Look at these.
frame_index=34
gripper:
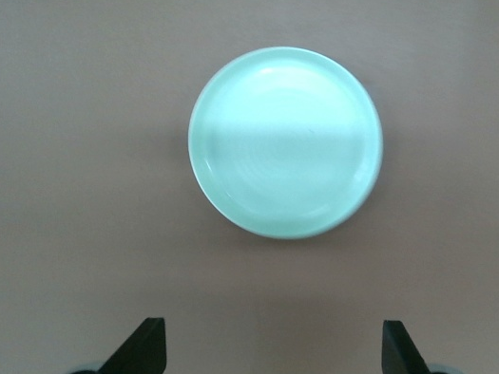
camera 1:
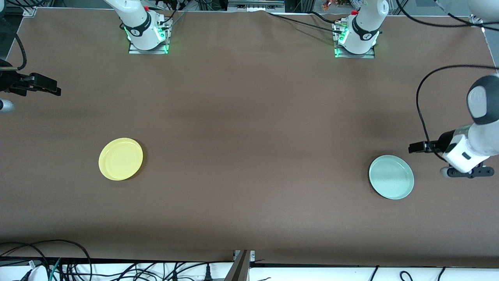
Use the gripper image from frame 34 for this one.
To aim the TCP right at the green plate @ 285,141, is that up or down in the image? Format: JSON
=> {"value": "up"}
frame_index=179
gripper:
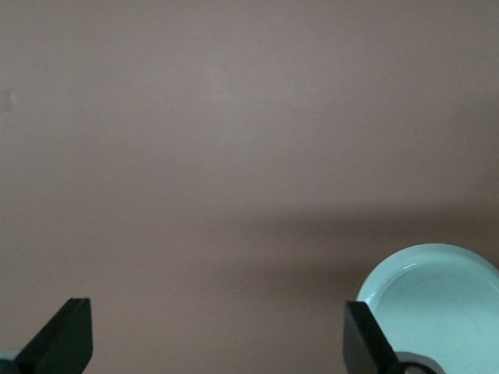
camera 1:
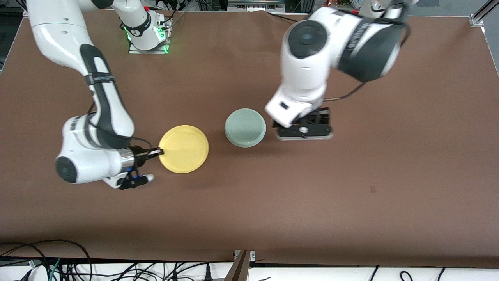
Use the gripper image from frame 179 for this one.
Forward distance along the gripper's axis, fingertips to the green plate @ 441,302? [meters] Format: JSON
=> {"value_m": 0.289}
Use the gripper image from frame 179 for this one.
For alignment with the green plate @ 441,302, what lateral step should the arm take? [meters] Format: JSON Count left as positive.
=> {"left_m": -0.223}
